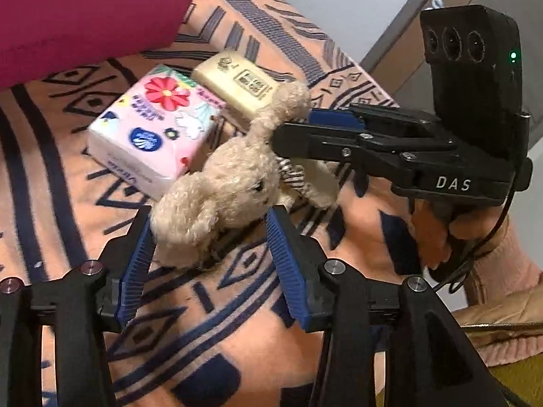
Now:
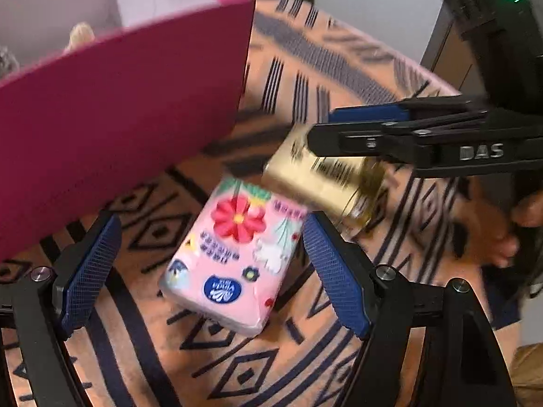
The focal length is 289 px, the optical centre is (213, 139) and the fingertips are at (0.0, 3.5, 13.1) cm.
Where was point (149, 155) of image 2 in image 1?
[94, 44]
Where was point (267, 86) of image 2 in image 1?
[207, 23]
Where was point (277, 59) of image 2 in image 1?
[220, 7]
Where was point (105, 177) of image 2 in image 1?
[54, 51]
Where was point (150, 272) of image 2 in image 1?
[79, 132]
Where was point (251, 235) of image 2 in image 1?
[176, 106]
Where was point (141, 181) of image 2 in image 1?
[84, 63]
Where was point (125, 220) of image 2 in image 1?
[66, 89]
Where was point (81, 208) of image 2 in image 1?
[27, 74]
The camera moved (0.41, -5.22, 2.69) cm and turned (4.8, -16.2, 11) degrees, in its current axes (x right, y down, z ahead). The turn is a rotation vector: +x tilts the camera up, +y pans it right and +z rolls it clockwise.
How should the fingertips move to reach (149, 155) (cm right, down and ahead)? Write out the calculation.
Same point in image 1: (94, 44)
Lens distortion: too large to triangulate
Depth: about 17.0 cm
Right of the camera = (x - centre x) * depth / focal length = (149 - 213) * 17.0 / 289 = -3.8 cm
Down from the camera = (y - centre y) * depth / focal length = (155 - 139) * 17.0 / 289 = 0.9 cm
From the fingertips = (right, down, depth) - fingertips = (-3.8, 0.9, 17.0) - (0.0, 3.5, 13.1) = (-3.8, -2.6, 3.9) cm
Is that point where the fingertips would close? no
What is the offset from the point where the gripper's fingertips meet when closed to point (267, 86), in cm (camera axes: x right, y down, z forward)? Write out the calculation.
Same point in image 1: (207, 23)
Lens distortion: too large to triangulate
Depth: about 25.9 cm
Right of the camera: about 4.9 cm
Down from the camera: about -4.9 cm
From the fingertips = (right, down, depth) - fingertips = (4.9, -4.9, 25.9) - (0.0, 3.5, 13.1) = (4.9, -8.4, 12.8) cm
Is that point where the fingertips would close? no
